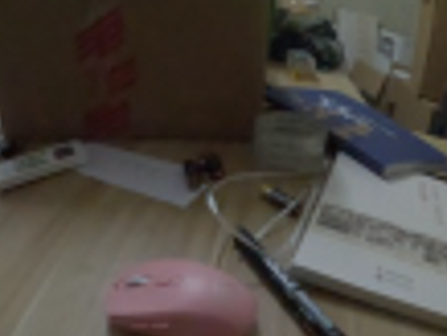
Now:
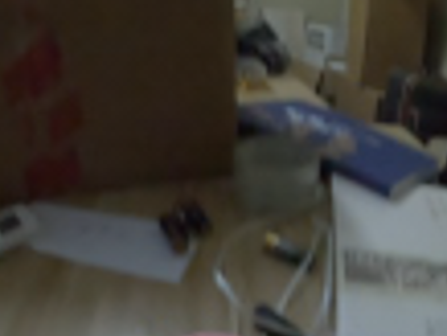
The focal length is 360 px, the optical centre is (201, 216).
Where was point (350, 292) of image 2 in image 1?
[315, 232]
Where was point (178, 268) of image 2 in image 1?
[188, 198]
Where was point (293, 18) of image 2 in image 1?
[365, 22]
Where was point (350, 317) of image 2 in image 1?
[308, 249]
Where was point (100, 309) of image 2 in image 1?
[120, 216]
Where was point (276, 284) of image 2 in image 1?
[261, 220]
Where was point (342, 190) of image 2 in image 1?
[344, 164]
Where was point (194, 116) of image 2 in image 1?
[227, 87]
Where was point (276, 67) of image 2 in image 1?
[329, 63]
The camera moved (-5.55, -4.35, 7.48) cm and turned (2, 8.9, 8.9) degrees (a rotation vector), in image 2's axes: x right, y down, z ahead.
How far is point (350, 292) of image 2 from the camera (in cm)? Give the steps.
In image 1: (315, 232)
Lens distortion: too large to triangulate
Depth ≈ 25.0 cm
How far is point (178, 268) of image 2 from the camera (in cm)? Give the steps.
In image 1: (188, 198)
Lens distortion: small
With the camera's turn undone = (188, 198) rotated by (-2, -8.9, -8.9) degrees = (130, 217)
Disparity in y = 217 - 268 = -51 px
Pixels from centre = 217 - 216 = 1 px
Depth = (focal length * move down - pixels from centre * move ahead) / disparity = (360 * (-4.35) - 1 * 7.48) / (-51) = (-1566 - 7.48) / (-51) = -1573.48 / (-51) = 30.9 cm
